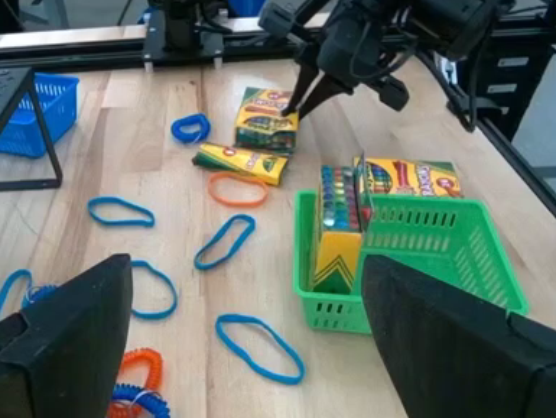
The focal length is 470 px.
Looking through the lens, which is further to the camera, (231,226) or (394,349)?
(231,226)

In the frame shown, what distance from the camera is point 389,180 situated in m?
0.48

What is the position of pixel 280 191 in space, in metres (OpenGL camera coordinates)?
(0.001, 0.018, -0.497)

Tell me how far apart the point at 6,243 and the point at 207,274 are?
20.3cm

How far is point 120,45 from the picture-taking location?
0.73m

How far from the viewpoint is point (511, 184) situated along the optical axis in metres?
0.52

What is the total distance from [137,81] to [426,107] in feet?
1.33

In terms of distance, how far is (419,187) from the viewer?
468mm

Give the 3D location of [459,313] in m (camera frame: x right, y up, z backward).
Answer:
(0.029, -0.017, -0.080)

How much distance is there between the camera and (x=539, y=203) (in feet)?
1.64

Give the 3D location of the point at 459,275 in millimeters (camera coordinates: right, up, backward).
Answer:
(151, -56, -421)

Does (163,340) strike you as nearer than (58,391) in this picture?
No

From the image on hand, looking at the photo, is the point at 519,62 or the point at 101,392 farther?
the point at 519,62

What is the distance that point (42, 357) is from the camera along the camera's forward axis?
2.33 inches

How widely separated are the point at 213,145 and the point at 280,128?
7.9 centimetres

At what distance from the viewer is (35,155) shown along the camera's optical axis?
0.52 m

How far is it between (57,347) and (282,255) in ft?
1.21

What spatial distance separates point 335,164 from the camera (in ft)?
1.77

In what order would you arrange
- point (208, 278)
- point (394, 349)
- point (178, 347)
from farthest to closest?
point (208, 278), point (178, 347), point (394, 349)

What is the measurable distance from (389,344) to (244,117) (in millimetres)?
466

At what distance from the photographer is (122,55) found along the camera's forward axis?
70.2 centimetres

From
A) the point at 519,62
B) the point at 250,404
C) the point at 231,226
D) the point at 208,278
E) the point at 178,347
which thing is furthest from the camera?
the point at 519,62

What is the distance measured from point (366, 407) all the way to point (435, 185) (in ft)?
0.74
